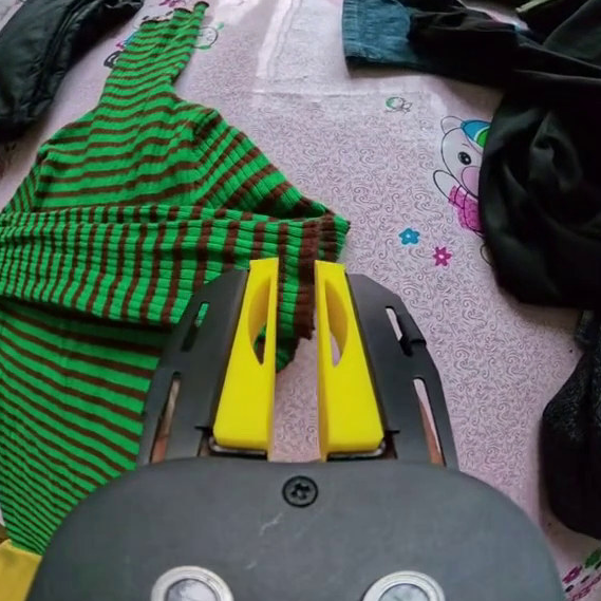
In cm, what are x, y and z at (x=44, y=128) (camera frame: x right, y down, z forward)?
(-36.9, -23.2, 27.8)

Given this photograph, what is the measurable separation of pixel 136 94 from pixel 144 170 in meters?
0.127

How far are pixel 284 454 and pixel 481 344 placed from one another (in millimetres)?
162

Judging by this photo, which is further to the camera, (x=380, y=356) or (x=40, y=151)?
(x=40, y=151)

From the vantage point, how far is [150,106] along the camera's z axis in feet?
0.728

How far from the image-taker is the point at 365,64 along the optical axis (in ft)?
0.723

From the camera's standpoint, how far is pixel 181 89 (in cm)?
24.5

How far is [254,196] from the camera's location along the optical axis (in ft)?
0.659

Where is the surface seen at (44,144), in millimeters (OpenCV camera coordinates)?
(-315, -179, 245)

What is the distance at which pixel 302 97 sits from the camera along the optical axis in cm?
22.5

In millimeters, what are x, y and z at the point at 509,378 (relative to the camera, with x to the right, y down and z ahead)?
(157, 63, 190)

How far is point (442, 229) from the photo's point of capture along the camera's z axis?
0.652ft

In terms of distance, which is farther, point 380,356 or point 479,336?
point 479,336

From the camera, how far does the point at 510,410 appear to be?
188 millimetres

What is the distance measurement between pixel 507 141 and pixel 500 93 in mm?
88

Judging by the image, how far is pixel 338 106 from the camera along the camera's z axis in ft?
0.723

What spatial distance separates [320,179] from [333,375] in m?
0.180

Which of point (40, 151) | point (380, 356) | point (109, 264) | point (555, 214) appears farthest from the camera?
point (40, 151)

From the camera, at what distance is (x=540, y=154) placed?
6.26 inches

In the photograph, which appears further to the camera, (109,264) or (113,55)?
(113,55)

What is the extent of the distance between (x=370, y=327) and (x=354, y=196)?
15.2 centimetres

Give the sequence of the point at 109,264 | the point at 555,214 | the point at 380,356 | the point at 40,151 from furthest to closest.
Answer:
the point at 40,151 > the point at 109,264 > the point at 555,214 > the point at 380,356

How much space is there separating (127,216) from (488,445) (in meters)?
0.339
